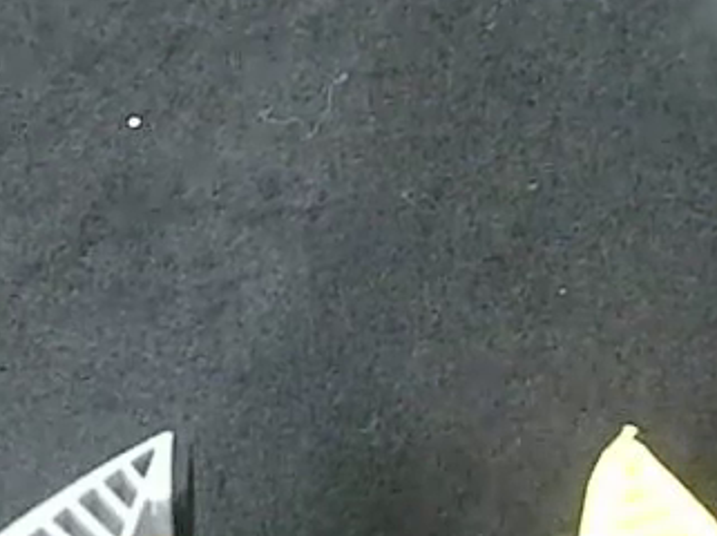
camera distance: point (427, 68) less than point (682, 514)? Return a boolean. False
Point (383, 7) is how far from the camera? In cm, please. Roughly is fine. 19 cm.
Measure the straight-line distance from point (427, 68) to point (300, 505). In cm, please. Roughly is fine. 8 cm.
Say the depth of point (686, 447). In cm, please. Roughly is fine. 17 cm.
Estimate the real-world distance between point (383, 7) and point (671, 150). In cm, please. Roughly is fine. 6 cm.
